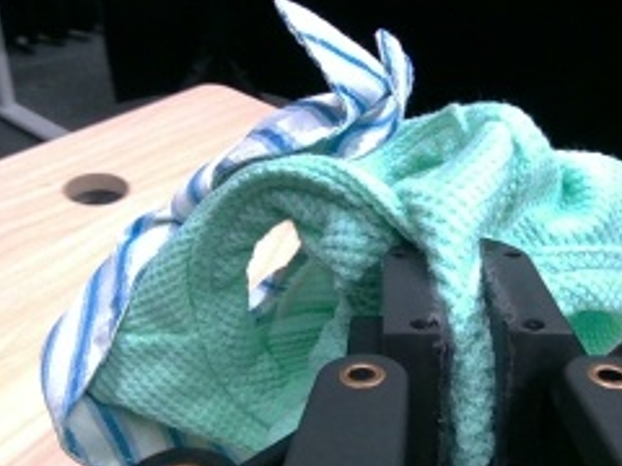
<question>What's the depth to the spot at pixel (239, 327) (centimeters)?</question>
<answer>14.8</answer>
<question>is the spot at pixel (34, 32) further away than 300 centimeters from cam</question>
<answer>Nope</answer>
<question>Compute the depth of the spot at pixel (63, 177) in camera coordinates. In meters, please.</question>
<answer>0.522</answer>
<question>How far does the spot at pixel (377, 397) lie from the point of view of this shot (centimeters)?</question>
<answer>6.6</answer>
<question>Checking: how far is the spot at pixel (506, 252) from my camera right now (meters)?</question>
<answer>0.097</answer>
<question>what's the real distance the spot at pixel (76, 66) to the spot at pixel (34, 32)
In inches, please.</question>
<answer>9.5</answer>
